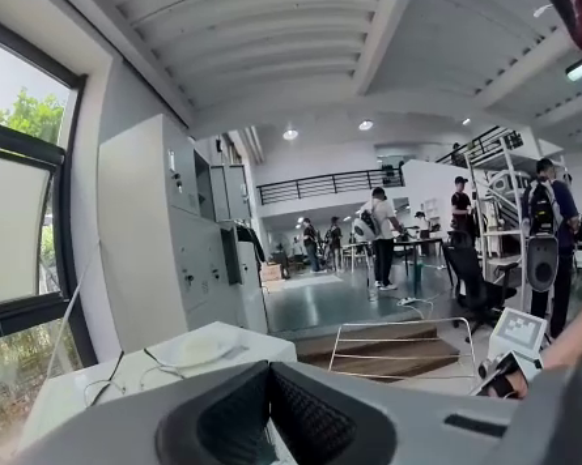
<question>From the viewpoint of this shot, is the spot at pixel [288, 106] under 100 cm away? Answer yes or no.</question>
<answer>No.</answer>
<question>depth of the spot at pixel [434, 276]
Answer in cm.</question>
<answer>325.2 cm.</answer>
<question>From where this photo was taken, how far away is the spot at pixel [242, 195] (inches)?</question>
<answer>54.0 in.</answer>
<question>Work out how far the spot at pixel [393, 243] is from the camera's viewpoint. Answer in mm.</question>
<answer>3041 mm.</answer>
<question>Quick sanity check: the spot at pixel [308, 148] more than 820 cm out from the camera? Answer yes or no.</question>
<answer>No.</answer>
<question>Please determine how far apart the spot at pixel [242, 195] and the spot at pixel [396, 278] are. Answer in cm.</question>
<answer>333.0 cm.</answer>
